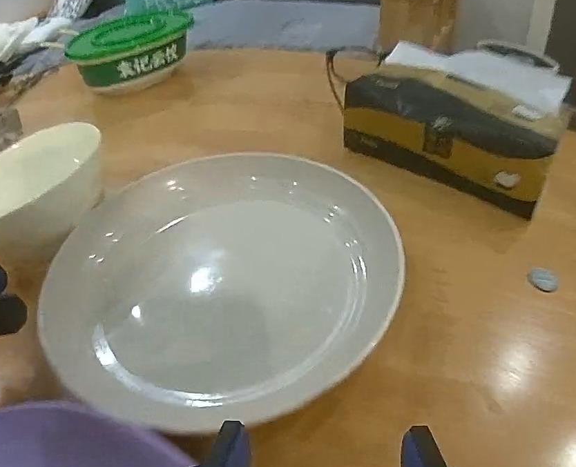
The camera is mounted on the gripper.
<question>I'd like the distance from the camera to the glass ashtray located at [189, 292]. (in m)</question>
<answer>I don't see the glass ashtray anywhere in the frame.</answer>
